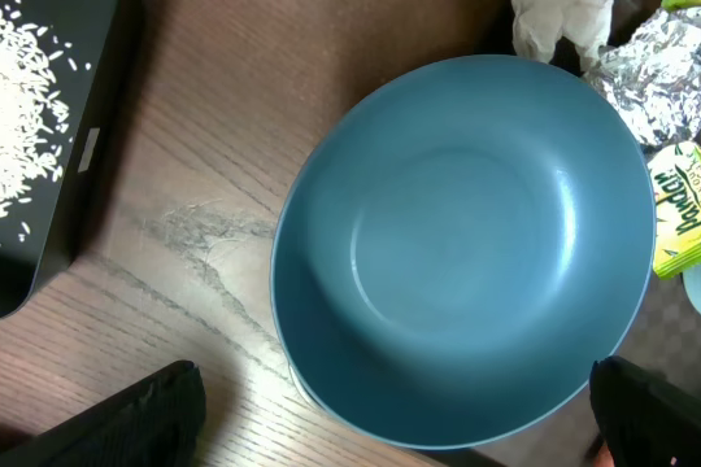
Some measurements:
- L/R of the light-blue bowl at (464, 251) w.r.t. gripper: Right
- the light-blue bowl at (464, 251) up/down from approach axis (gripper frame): 5.0 cm down
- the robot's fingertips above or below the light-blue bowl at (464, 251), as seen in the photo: Below
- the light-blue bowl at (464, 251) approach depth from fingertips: 15.6 cm
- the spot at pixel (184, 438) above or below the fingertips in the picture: Below
